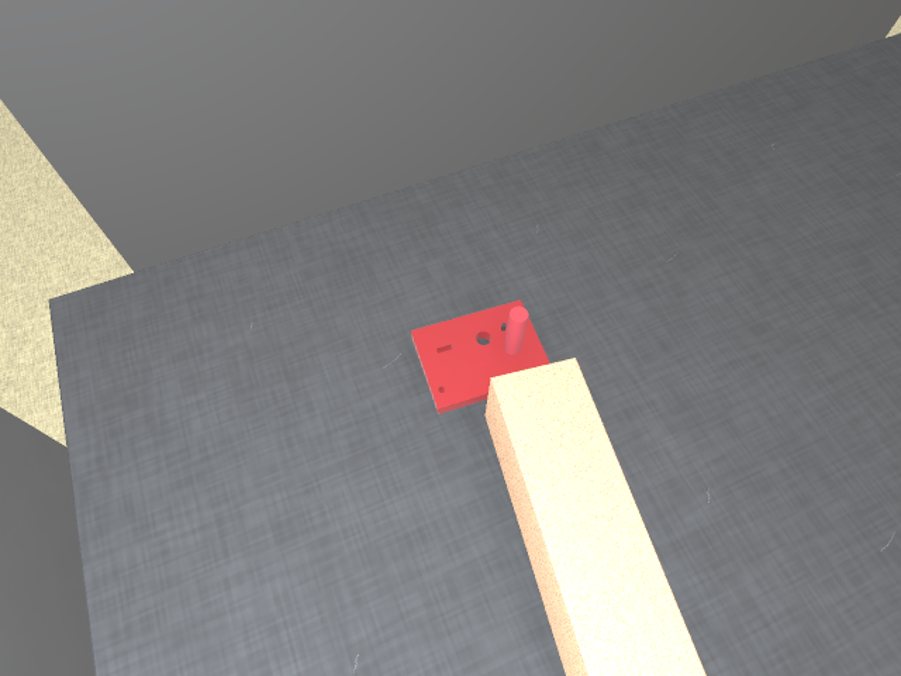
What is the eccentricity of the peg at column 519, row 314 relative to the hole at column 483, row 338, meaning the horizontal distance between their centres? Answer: 3cm.
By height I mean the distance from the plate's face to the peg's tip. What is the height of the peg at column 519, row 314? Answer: 6cm.
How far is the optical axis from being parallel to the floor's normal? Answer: 29 deg.
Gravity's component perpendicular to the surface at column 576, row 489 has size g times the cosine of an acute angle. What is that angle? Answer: 0 deg.
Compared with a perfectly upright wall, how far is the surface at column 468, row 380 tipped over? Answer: 90 deg.
